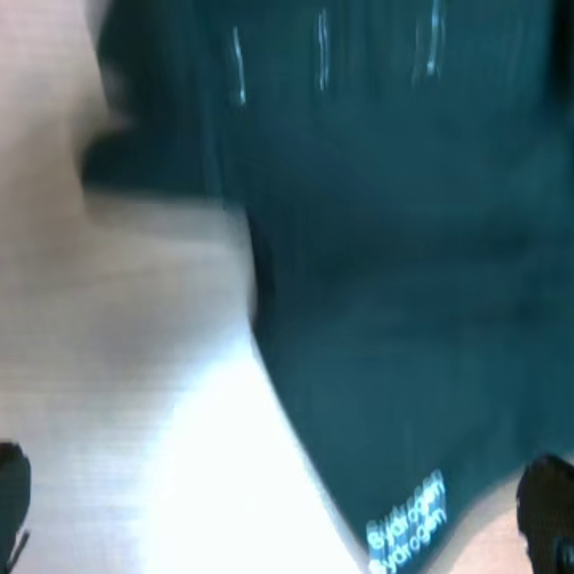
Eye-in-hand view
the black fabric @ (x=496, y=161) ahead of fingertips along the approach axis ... 18 cm
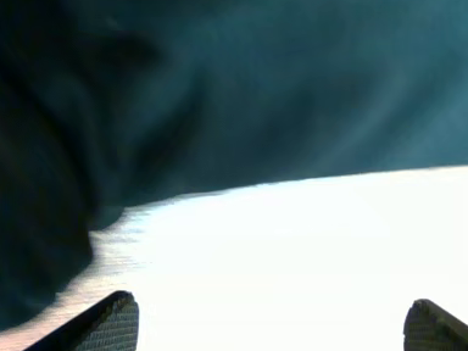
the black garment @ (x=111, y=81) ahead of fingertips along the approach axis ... 6 cm
